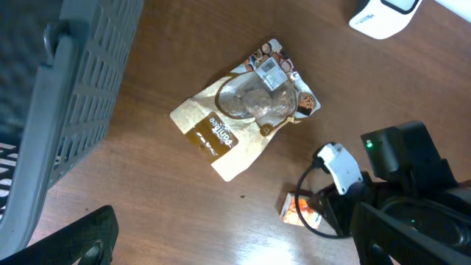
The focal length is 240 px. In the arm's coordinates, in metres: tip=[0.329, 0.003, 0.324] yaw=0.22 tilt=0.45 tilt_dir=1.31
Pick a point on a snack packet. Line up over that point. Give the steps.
Snack packet: at (229, 120)
Going straight down, the gripper lands at: (195, 141)
Error right in the picture ≈ 0.056 m
Error up in the picture ≈ 0.036 m
Picture right, in the arm's axes = (cos(yaw), sin(yaw)) = (cos(0.22), sin(0.22)) = (0.976, 0.218)
Picture up, in the arm's axes = (-sin(yaw), cos(yaw)) = (-0.218, 0.976)
Move = error right · picture right + error up · picture up = 0.056 · (0.976, 0.218) + 0.036 · (-0.218, 0.976) = (0.047, 0.047) m
Goal = tip + move = (0.329, 0.003) + (0.047, 0.047) = (0.376, 0.050) m
Length of the move = √(0.047² + 0.047²) = 0.066 m
Lined up already (within 0.02 m)? 0.066 ≥ 0.02, so no
